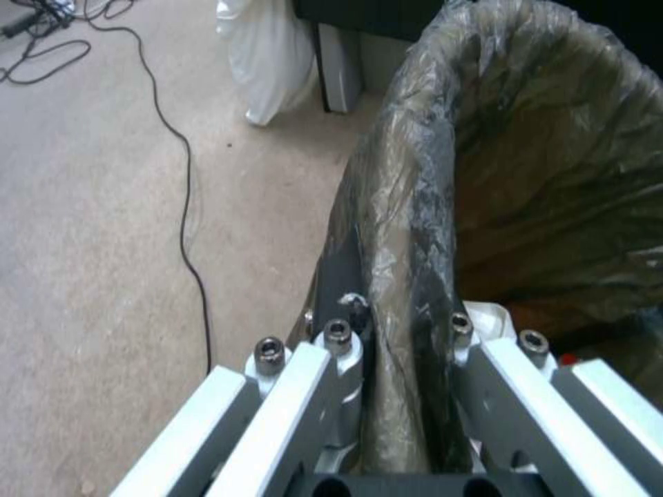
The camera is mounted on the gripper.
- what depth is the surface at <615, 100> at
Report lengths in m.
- 0.167 metres.
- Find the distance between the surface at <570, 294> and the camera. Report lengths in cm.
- 22.5 centimetres.
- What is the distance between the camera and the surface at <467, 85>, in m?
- 0.147 metres.
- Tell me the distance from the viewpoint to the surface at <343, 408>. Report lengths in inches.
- 3.9 inches.
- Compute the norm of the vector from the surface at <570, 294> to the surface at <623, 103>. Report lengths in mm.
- 97 millimetres.
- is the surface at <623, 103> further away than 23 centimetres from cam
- No.
